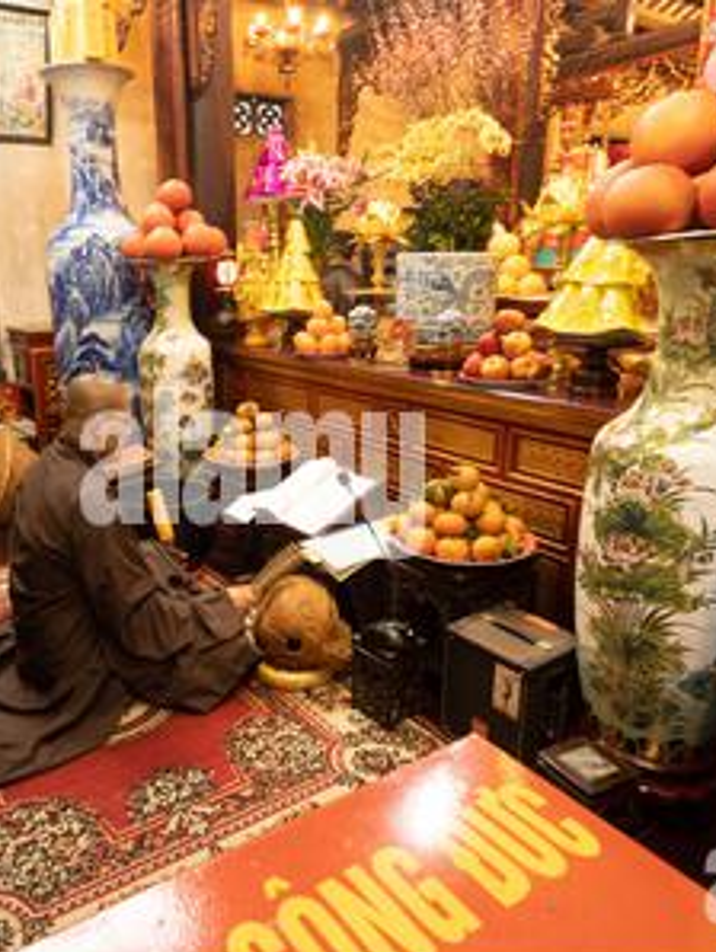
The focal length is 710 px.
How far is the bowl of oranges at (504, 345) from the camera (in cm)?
249.9
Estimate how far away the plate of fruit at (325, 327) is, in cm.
341.5
